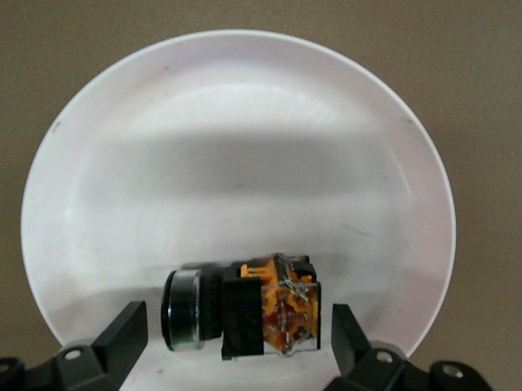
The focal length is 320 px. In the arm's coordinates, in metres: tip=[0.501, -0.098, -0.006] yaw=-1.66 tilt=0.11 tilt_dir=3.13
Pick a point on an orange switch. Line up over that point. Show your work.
Orange switch: at (241, 314)
Spot straight below the gripper: (242, 311)
Error right in the image ≈ 0.001 m
Error up in the image ≈ 0.017 m
Image right, in the arm's axes = (cos(yaw), sin(yaw)) = (cos(-1.66), sin(-1.66)) = (-0.089, -0.996)
Image up, in the arm's axes = (-sin(yaw), cos(yaw)) = (0.996, -0.089)
Move = error right × image right + error up × image up = 0.001 × (-0.089, -0.996) + 0.017 × (0.996, -0.089) = (0.017, -0.003) m
New position = tip + move = (0.501, -0.098) + (0.017, -0.003) = (0.518, -0.101) m
Distance to move = √(0.017² + (-0.003)²) = 0.017 m
Lined up before moving (within 0.02 m)? 0.017 < 0.02, so yes
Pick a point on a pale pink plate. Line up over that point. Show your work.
Pale pink plate: at (236, 147)
Spot straight below the gripper: (242, 311)
Error right in the image ≈ 0.000 m
Error up in the image ≈ 0.084 m
Image right, in the arm's axes = (cos(yaw), sin(yaw)) = (cos(-1.66), sin(-1.66)) = (-0.089, -0.996)
Image up, in the arm's axes = (-sin(yaw), cos(yaw)) = (0.996, -0.089)
Move = error right × image right + error up × image up = 0.000 × (-0.089, -0.996) + 0.084 × (0.996, -0.089) = (0.084, -0.007) m
New position = tip + move = (0.501, -0.098) + (0.084, -0.007) = (0.585, -0.105) m
Distance to move = √(0.084² + (-0.007)²) = 0.084 m
Lined up before moving (within 0.02 m)? 0.084 ≥ 0.02, so no
